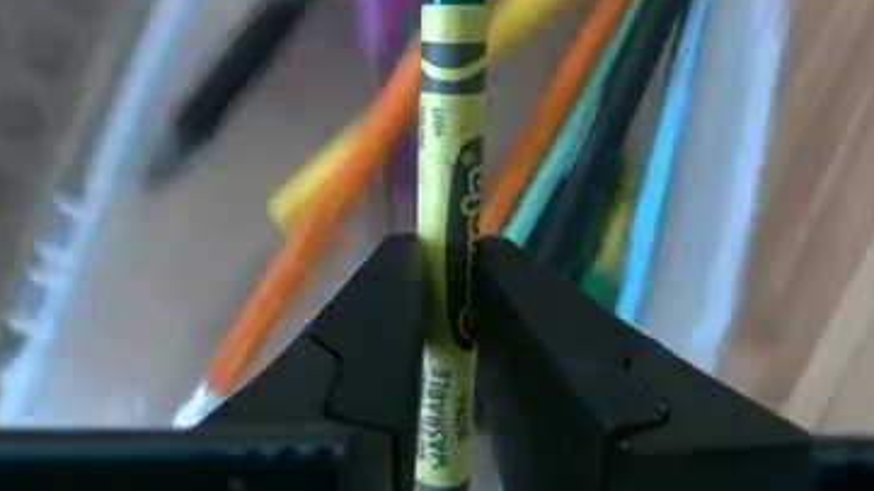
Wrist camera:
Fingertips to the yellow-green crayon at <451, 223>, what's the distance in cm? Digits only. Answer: 1.6
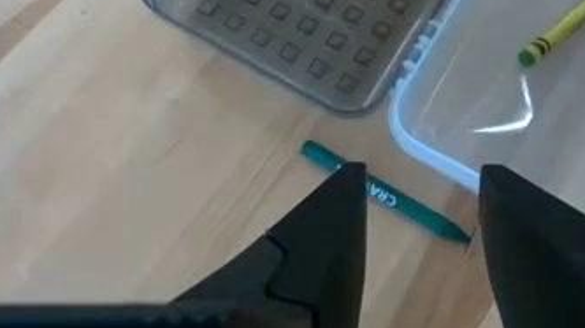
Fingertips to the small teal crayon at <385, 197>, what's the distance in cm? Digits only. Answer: 15.6
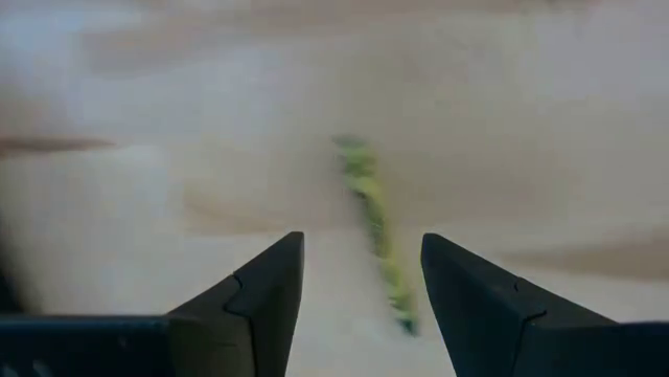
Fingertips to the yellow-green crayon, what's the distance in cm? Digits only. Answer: 3.5
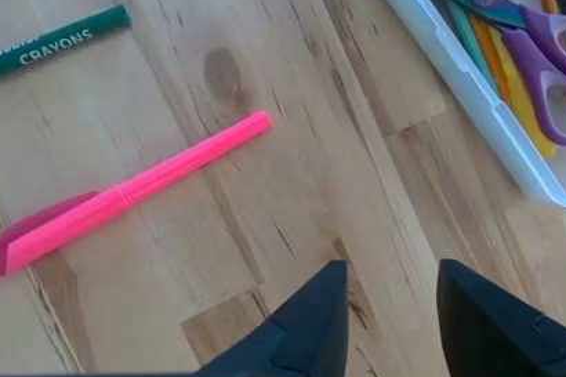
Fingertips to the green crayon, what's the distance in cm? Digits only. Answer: 19.3
